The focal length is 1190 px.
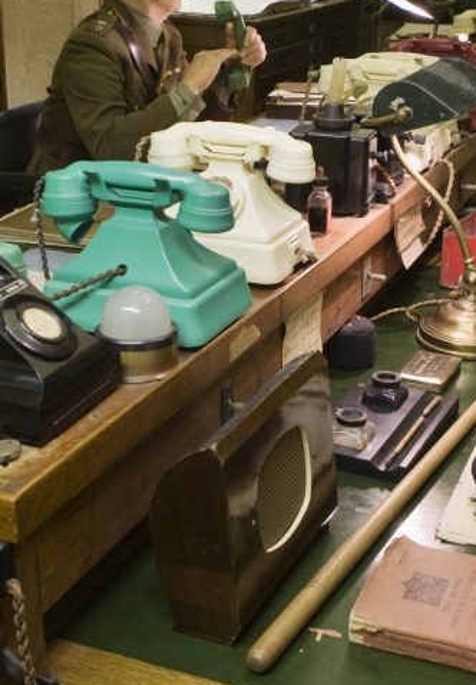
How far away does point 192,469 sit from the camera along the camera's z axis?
123 centimetres

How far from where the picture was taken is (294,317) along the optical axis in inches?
68.3

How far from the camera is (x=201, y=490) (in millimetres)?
1244

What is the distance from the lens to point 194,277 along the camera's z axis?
1458mm

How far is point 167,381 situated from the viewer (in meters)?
1.37

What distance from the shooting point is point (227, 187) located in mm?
1600

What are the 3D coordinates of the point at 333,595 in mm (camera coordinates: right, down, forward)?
(113, 296, 1415)

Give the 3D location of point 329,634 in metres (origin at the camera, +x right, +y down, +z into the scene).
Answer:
(0.10, 0.32, 1.34)

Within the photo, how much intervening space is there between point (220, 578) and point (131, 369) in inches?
9.9

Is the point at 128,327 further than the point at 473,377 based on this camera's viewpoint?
No

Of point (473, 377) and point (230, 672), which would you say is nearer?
point (230, 672)

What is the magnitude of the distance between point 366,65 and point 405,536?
150 centimetres

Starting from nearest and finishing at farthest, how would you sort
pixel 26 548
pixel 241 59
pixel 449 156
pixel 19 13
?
pixel 26 548
pixel 449 156
pixel 241 59
pixel 19 13

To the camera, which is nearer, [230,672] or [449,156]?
[230,672]

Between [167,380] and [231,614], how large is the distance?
0.27 m

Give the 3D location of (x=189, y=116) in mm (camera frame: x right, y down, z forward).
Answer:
(-120, -569, 2974)

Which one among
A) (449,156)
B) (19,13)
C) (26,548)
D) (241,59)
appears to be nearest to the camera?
(26,548)

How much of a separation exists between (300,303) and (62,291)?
444 millimetres

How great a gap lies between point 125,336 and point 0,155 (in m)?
2.14

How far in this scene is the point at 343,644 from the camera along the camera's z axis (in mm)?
1327

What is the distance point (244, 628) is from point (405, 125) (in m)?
1.10

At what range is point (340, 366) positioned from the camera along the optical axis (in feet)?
6.64

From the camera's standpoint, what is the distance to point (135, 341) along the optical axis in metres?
1.35
